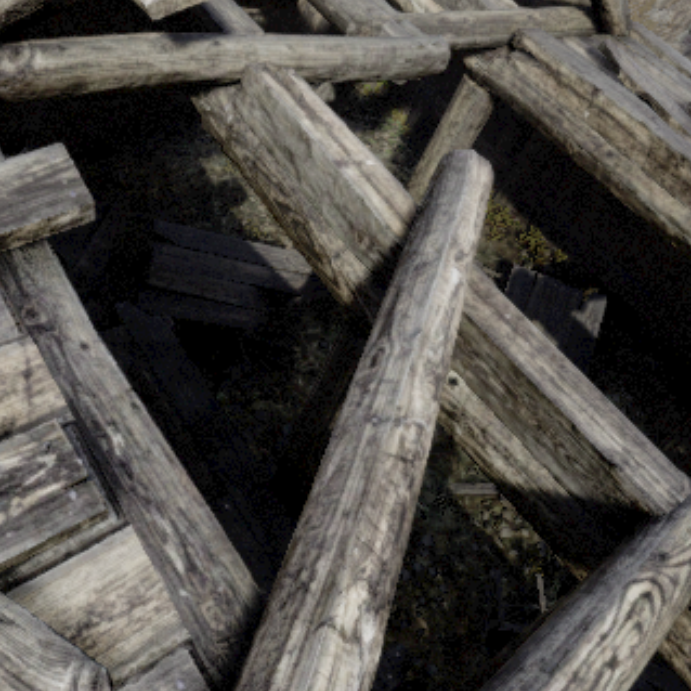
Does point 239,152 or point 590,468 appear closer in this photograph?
point 590,468

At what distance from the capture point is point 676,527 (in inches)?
146

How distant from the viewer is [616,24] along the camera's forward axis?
8762 millimetres

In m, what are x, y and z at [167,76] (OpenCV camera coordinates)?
(-1.35, -2.05, 5.05)

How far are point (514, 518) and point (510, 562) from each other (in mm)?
553

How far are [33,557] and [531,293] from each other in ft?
29.5

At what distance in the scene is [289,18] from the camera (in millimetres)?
11858

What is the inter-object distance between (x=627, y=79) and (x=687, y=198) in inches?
65.9

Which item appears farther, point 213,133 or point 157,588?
point 213,133

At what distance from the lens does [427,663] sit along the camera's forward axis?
26.2 feet

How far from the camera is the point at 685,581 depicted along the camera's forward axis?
354 centimetres

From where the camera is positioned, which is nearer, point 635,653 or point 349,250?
point 635,653

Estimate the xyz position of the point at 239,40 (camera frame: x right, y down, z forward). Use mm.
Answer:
(-858, -2476, 5356)

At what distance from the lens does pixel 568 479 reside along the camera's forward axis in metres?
4.17

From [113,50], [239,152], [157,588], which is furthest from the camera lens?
[239,152]

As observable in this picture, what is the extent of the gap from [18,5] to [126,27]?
21.9ft

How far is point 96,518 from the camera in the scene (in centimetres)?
269

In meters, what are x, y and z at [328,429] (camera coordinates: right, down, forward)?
(-0.15, 0.66, 5.72)

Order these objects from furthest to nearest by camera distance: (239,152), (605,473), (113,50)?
(239,152)
(113,50)
(605,473)

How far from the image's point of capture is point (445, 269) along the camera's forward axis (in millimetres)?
3869

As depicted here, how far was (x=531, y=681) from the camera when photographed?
2.87 metres

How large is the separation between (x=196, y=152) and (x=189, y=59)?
23.5 feet

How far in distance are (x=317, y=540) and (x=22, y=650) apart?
1.05 meters
